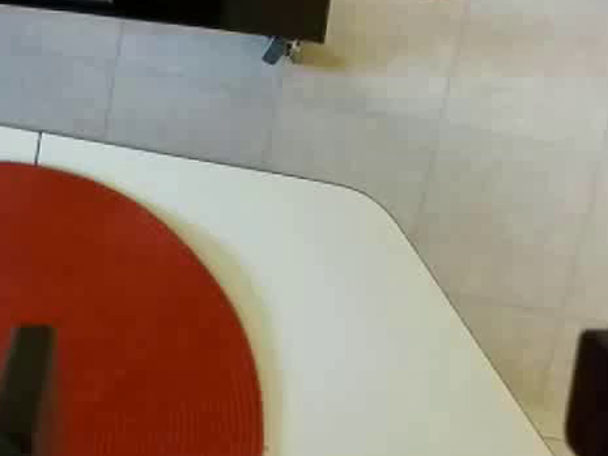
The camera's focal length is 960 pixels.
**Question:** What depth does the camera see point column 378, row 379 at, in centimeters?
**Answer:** 67.7 cm

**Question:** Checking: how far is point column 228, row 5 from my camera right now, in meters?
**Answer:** 1.226 m

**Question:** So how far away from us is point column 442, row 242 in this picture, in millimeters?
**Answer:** 1481 mm

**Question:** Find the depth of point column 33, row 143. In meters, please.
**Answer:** 0.624 m

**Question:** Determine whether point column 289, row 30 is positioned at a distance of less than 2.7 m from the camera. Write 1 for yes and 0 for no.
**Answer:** 1

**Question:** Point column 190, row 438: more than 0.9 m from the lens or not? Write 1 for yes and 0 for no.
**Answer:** 0

